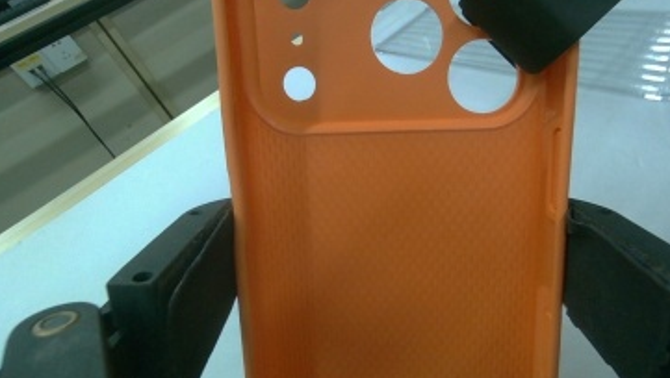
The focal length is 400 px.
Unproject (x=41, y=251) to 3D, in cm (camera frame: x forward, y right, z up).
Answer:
(34.0, -24.0, -5.1)

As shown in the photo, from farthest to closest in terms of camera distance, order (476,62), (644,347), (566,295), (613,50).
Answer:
(476,62) → (613,50) → (566,295) → (644,347)

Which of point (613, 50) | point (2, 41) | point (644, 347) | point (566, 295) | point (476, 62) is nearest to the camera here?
point (644, 347)

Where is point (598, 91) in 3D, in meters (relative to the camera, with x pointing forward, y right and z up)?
(0.237, 0.160, 0.059)

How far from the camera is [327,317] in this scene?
88mm

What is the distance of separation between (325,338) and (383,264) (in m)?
0.021

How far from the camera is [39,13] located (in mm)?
1136

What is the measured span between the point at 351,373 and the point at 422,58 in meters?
0.303

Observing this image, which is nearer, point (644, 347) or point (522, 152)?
point (644, 347)

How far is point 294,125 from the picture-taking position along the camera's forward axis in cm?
9.3

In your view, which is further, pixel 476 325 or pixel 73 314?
pixel 476 325

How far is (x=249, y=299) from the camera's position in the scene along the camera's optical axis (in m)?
0.087

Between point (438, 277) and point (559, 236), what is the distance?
1.03 inches

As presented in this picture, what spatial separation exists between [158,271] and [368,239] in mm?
43

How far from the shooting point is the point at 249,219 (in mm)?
89

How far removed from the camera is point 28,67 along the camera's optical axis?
116.3 centimetres

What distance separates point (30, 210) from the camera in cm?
129.0

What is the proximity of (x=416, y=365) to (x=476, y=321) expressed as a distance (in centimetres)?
1.6

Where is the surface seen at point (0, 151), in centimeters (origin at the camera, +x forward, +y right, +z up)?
(120.0, -95.7, 10.9)

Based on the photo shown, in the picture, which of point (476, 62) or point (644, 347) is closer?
point (644, 347)

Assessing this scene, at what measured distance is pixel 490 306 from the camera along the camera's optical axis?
86 millimetres

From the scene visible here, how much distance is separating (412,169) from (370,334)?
3.8cm

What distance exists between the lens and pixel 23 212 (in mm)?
1278
